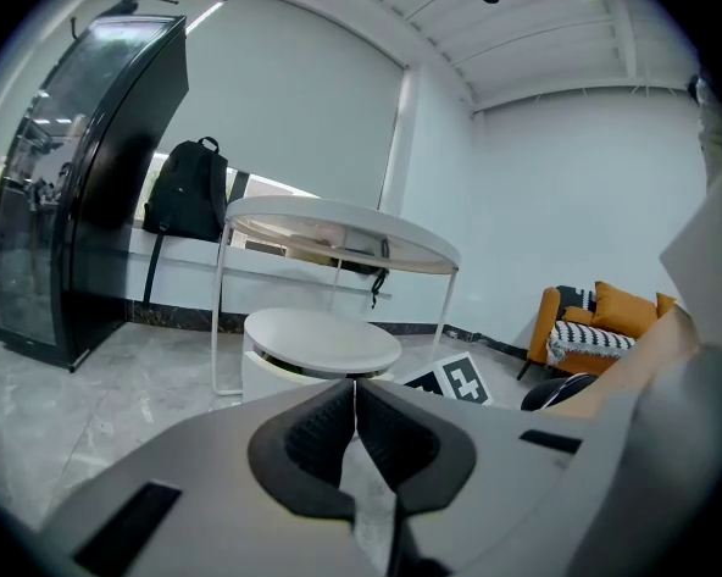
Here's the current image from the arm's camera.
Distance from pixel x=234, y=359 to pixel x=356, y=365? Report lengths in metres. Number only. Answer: 0.502
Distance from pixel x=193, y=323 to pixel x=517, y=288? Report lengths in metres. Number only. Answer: 2.247
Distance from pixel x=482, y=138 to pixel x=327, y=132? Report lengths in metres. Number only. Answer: 1.960
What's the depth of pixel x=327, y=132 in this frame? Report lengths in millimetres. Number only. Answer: 984
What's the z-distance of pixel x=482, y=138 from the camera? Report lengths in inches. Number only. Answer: 64.4
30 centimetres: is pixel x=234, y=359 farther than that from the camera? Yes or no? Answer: yes
